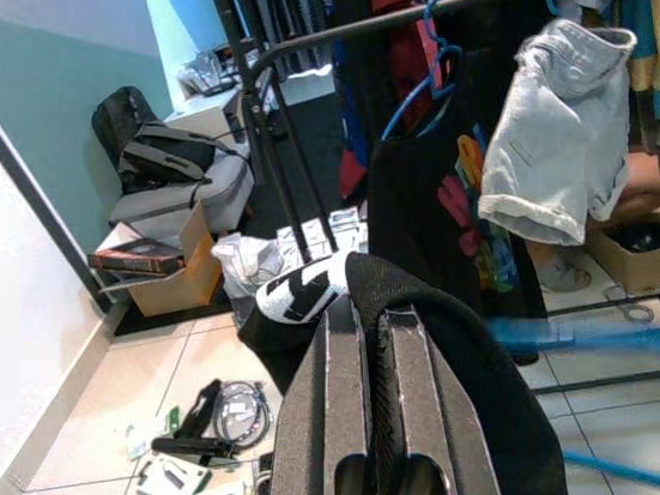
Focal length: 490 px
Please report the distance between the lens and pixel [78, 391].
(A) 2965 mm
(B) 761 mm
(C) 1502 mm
C
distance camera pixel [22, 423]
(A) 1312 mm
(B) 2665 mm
A
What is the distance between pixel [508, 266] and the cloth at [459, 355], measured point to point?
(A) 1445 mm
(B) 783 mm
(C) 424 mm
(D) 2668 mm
B
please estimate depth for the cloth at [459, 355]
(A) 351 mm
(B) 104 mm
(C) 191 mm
B
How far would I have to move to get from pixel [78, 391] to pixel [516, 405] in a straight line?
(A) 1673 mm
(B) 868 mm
A
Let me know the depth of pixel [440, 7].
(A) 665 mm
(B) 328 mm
A
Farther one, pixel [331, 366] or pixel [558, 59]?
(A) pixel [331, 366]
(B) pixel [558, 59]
B
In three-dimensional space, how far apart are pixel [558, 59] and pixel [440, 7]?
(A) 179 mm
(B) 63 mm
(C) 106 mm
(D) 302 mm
A
